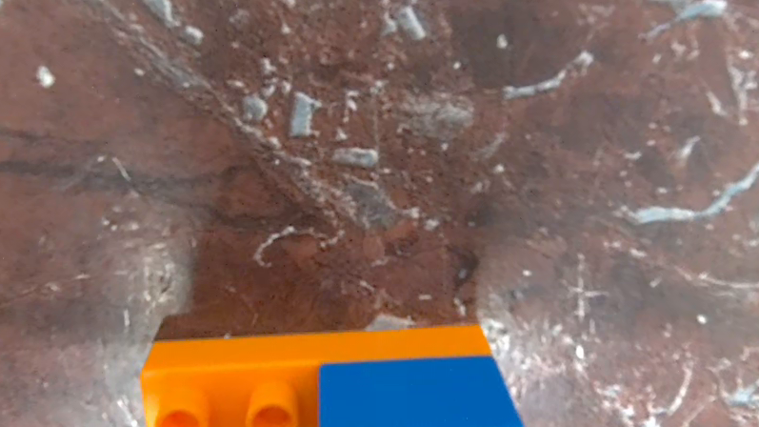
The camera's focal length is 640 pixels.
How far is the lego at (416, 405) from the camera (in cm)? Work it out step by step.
Physical size: about 3.2 cm
Endpoints: (319, 405), (513, 405)
Size in the image = 513 - 319 = 194 px
Depth = focal length * physical size / size in the image = 640 * 3.2 / 194 = 10.6 cm
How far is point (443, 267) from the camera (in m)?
0.121
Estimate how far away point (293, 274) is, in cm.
12.1
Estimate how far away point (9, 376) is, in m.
0.126
